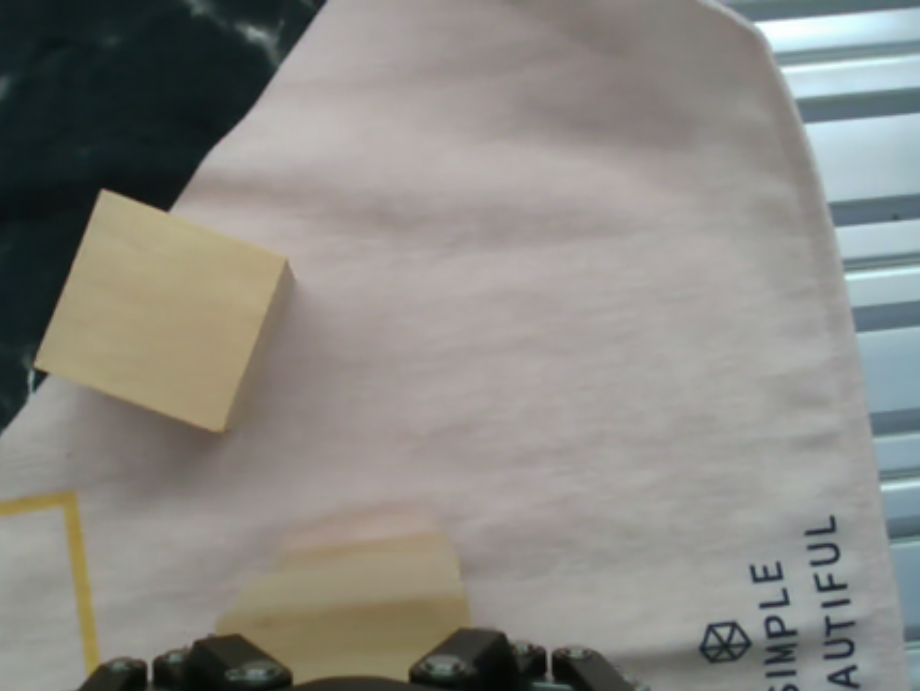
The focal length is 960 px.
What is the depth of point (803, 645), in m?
0.35
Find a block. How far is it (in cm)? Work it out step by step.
Pixel: (174, 292)
Endpoints: (70, 279), (262, 350)
Span in pixels = √((262 - 70)² + (350 - 279)²) = 205 px
Actual span ≈ 6.2 cm
Depth = focal length × actual span / span in pixels = 960 × 6.2 / 205 = 29.0 cm
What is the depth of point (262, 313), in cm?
29.6
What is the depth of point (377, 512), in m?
0.35
